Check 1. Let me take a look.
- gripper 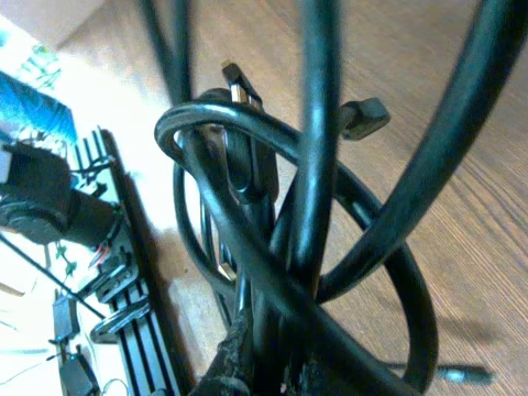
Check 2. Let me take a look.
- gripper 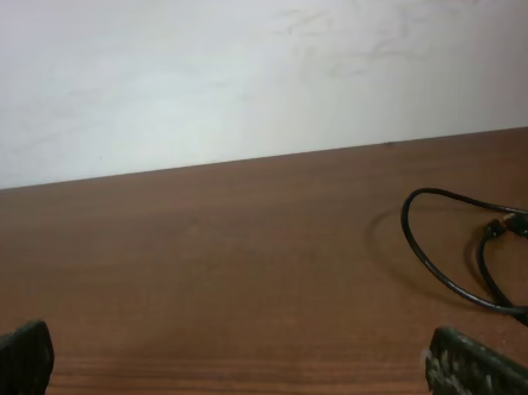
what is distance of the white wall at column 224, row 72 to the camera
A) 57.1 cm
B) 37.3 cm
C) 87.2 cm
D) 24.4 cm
A
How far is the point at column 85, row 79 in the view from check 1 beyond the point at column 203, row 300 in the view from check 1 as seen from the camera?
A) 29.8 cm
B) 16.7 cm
A
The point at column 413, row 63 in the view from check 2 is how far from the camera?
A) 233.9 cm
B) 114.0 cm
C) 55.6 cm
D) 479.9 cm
C
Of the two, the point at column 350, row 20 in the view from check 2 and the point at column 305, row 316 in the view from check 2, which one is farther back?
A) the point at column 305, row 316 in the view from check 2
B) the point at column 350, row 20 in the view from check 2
B
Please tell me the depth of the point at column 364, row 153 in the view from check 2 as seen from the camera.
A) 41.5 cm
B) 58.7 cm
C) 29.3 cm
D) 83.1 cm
B
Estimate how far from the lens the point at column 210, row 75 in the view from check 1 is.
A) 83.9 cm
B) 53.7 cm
B
